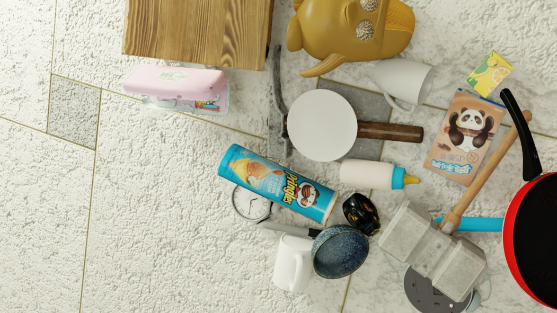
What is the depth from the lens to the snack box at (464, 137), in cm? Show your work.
Opposite edges: (483, 97), (446, 177)
Real size across the line of sight: about 15.1 cm
Size in the image = sqrt((483 - 446)^2 + (177 - 97)^2) = 88 px
Focal length: about 490 px
Depth = focal length * real size / size in the image = 490 * 15.1 / 88 = 84.1 cm
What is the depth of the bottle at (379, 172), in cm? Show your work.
Opposite edges: (339, 171), (420, 180)
Real size across the line of sight: about 14.8 cm
Size in the image = sqrt((420 - 339)^2 + (180 - 171)^2) = 81 px
Depth = focal length * real size / size in the image = 490 * 14.8 / 81 = 89.5 cm
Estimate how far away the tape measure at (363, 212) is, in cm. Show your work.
Opposite edges: (348, 198), (377, 233)
Real size across the line of sight: about 8.4 cm
Size in the image = sqrt((377 - 348)^2 + (233 - 198)^2) = 45 px
Depth = focal length * real size / size in the image = 490 * 8.4 / 45 = 91.5 cm
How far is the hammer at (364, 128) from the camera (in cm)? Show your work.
Opposite edges: (268, 131), (424, 131)
Real size across the line of sight: about 28.9 cm
Size in the image = 424 - 268 = 156 px
Depth = focal length * real size / size in the image = 490 * 28.9 / 156 = 90.8 cm
